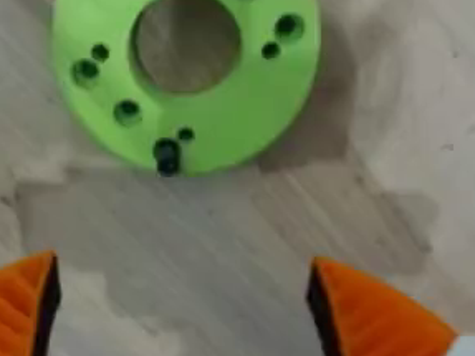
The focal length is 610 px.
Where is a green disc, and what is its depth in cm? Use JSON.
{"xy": [181, 133], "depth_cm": 21.8}
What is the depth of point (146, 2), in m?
0.19
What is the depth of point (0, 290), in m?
0.17
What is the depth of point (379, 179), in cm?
24.0
